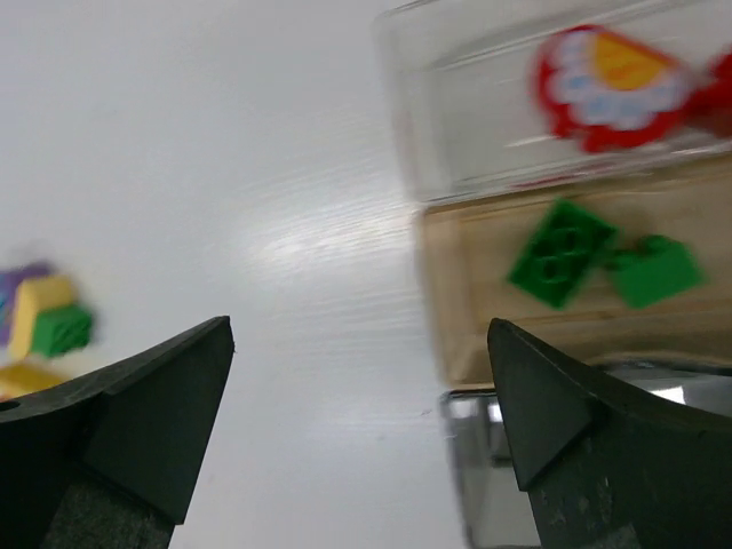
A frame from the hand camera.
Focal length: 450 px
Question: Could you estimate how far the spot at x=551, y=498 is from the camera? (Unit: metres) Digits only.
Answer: 0.096

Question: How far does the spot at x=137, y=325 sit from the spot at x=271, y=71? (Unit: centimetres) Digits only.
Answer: 20.6

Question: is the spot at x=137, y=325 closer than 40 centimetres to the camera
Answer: Yes.

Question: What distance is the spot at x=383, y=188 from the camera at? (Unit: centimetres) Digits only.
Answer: 25.6

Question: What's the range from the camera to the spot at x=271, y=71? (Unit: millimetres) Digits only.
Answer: 266

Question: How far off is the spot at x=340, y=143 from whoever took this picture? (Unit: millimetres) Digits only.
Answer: 260

